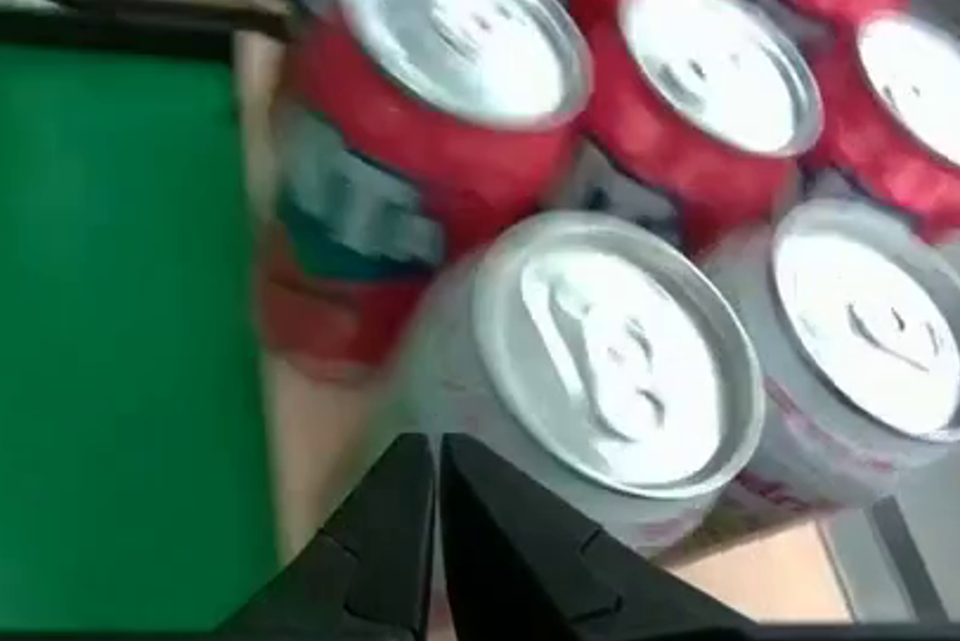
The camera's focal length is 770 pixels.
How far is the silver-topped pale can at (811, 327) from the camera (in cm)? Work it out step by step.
Real size ≈ 6.2 cm
Opposite edges: (783, 219), (859, 504)
Size in the image = √((859 − 783)² + (504 − 219)²) = 295 px
Depth = focal length × real size ÷ size in the image = 770 × 6.2 ÷ 295 = 16.2 cm
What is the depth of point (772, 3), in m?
0.241
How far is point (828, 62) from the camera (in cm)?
21.4
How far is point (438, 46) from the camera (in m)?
0.159
